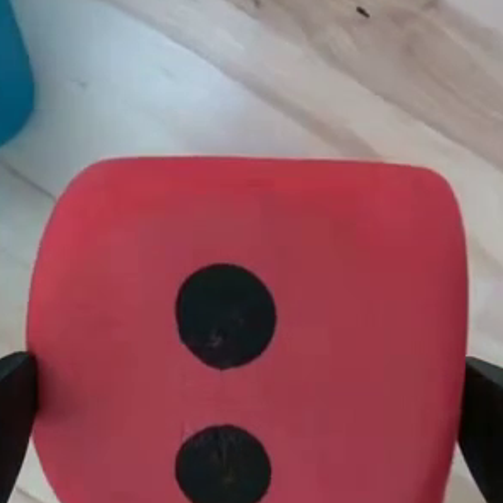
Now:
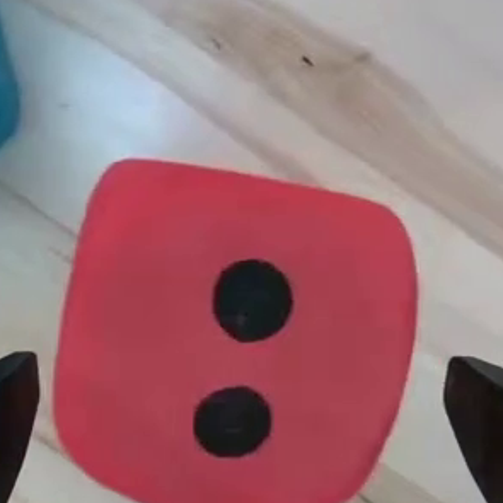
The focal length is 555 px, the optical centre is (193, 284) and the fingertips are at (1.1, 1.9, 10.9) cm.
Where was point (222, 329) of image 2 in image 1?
[193, 355]
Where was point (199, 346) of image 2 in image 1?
[172, 377]
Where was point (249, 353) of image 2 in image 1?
[231, 383]
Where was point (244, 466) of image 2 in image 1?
out of view
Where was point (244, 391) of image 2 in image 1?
[231, 430]
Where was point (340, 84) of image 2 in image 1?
[403, 37]
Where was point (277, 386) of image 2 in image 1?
[270, 422]
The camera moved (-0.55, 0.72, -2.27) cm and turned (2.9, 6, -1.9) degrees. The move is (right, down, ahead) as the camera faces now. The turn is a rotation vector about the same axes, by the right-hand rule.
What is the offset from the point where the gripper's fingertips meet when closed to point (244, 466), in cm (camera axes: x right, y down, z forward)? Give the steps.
In image 1: out of view, so can't triangulate
Depth: about 12.6 cm
Right of the camera = (x - centre x) * depth / focal length = (244 - 193) * 12.6 / 555 = 1.2 cm
Down from the camera = (y - centre y) * depth / focal length = (466 - 284) * 12.6 / 555 = 4.1 cm
Offset = (right, down, depth) - fingertips = (1.2, 4.1, 12.6) - (1.1, 1.9, 10.9) = (0.1, 2.2, 1.7) cm
If I closed now, would that point be between the fingertips? no
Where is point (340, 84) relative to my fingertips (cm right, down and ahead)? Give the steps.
In image 1: (403, 37)
Lens distortion: small
Without the rotation = (403, 37) rotated by (-2.9, -6, 1.9) degrees = (342, 83)
Parallax in x = 342 - 340 = 2 px, too small to triangulate
Depth: about 19.5 cm
Right of the camera = (x - centre x) * depth / focal length = (340 - 193) * 19.5 / 555 = 5.2 cm
Down from the camera = (y - centre y) * depth / focal length = (84 - 284) * 19.5 / 555 = -7.0 cm
Offset = (right, down, depth) - fingertips = (5.2, -7.0, 19.5) - (1.1, 1.9, 10.9) = (4.1, -8.9, 8.6) cm
If I closed now, would that point be between the fingertips? no
